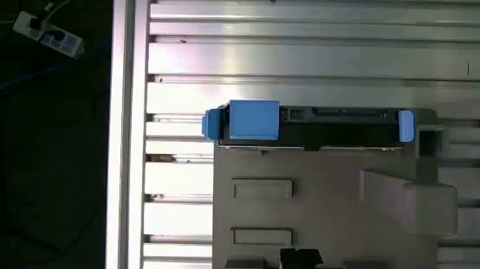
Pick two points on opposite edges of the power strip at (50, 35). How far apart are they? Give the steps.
Actual span ≈ 23.4 cm
Opposite edges: (16, 20), (83, 51)
Apparent span = √((83 − 16)² + (51 − 20)²) = 74 px
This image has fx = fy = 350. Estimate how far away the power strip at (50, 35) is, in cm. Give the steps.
Depth = focal length × actual span / apparent span = 350 × 23.4 / 74 = 110.7 cm
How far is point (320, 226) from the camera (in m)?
0.326
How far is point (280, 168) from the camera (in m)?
0.326
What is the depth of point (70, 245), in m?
1.130
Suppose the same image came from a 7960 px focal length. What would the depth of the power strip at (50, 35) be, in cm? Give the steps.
Depth = focal length × actual span / apparent span = 7960 × 23.4 / 74 = 2517.1 cm
